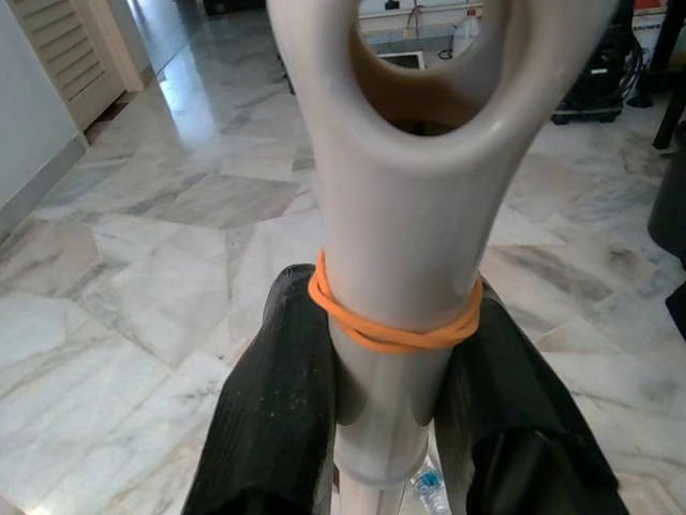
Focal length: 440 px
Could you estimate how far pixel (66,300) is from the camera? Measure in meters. About 1.191 m.
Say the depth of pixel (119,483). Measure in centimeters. 81.0 cm.
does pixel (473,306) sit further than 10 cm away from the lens nope
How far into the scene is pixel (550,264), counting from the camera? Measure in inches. Looks like 43.2 in.
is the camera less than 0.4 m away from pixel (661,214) nope
